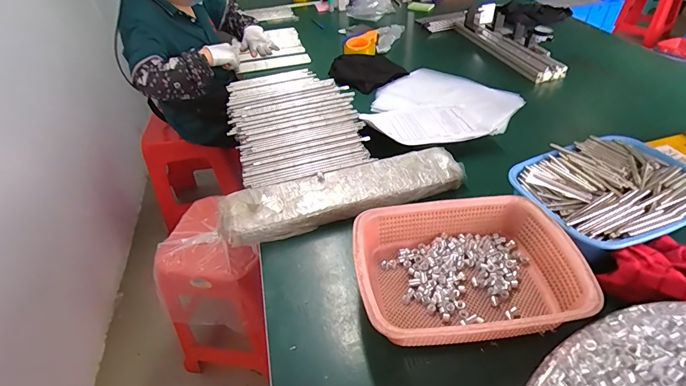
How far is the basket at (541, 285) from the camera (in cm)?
53.7
